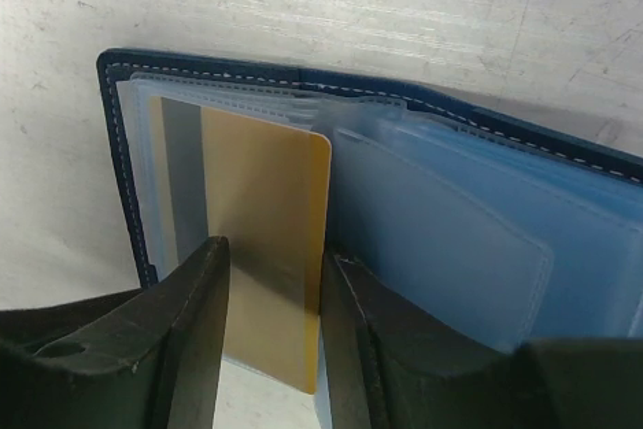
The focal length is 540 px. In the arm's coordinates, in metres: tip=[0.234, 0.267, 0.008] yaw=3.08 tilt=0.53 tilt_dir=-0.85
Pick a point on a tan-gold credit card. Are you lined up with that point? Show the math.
Tan-gold credit card: at (257, 170)
Going straight down, the gripper lands at: (273, 249)
Error right in the image ≈ -0.003 m
Error up in the image ≈ 0.026 m
Image right, in the arm's axes = (cos(yaw), sin(yaw)) = (cos(3.08), sin(3.08)) = (-0.998, 0.062)
Image up, in the arm's axes = (-sin(yaw), cos(yaw)) = (-0.062, -0.998)
Move = error right × image right + error up × image up = -0.003 × (-0.998, 0.062) + 0.026 × (-0.062, -0.998) = (0.001, -0.026) m
Goal = tip + move = (0.234, 0.267) + (0.001, -0.026) = (0.235, 0.241) m
Distance to move = √(0.001² + (-0.026)²) = 0.026 m
Lined up (within 0.02 m)? 0.026 ≥ 0.02, so no
